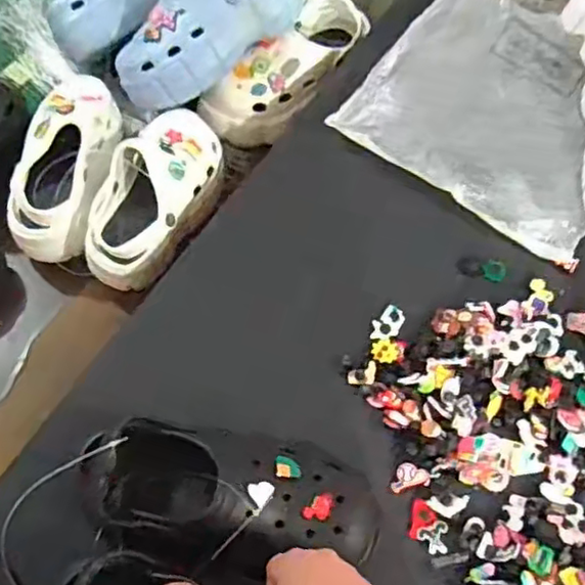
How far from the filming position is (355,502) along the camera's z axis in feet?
1.785

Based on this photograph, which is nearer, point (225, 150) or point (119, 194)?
point (119, 194)

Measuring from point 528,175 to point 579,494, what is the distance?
374mm

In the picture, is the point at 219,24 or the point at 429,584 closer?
the point at 429,584

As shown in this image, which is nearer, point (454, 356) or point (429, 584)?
point (429, 584)

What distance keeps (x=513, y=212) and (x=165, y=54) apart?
1.489 feet

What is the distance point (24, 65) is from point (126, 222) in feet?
1.116

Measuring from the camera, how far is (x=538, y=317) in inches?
27.51

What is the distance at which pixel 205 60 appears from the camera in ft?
2.750

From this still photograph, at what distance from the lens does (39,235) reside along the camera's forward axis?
0.769 metres

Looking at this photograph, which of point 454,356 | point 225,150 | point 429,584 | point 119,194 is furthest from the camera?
point 225,150

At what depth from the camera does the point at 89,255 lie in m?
0.759

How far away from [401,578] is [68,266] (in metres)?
0.524

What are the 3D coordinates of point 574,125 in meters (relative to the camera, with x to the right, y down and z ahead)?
(0.344, -0.198, 0.860)

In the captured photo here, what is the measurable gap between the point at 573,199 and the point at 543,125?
112 millimetres

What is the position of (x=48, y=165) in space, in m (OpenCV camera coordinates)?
(-0.290, -0.146, 0.780)

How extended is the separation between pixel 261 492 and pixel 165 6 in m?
0.617

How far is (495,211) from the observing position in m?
0.774

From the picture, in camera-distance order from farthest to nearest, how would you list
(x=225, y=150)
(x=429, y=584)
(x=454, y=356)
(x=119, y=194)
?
(x=225, y=150), (x=119, y=194), (x=454, y=356), (x=429, y=584)

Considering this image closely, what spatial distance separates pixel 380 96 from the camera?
2.692 feet

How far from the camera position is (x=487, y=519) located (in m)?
0.607

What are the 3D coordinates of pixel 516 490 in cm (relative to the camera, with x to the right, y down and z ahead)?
(22.0, 19.7, 63.3)

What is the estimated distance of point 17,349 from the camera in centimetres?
76.3
